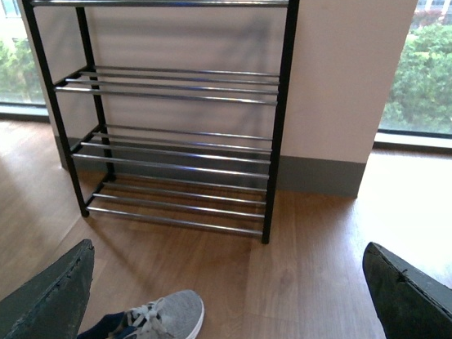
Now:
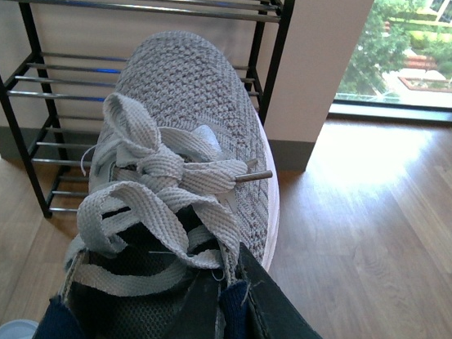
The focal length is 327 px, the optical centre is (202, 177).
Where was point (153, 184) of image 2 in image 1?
moved
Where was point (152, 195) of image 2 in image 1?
moved
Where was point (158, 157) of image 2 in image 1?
moved
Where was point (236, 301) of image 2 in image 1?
on the gripper
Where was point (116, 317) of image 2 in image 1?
moved
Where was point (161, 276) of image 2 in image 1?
moved
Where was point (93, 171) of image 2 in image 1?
moved
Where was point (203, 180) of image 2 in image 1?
moved
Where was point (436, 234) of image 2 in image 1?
out of view
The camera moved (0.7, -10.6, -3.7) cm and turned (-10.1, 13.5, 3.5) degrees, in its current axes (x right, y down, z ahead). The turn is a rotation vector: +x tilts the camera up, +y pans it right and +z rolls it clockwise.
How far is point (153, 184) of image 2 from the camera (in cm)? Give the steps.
In image 1: it moved, so can't triangulate
Estimated depth ≈ 9.1 cm
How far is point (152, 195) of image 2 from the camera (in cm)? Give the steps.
In image 1: it moved, so can't triangulate
Estimated depth ≈ 8.4 cm
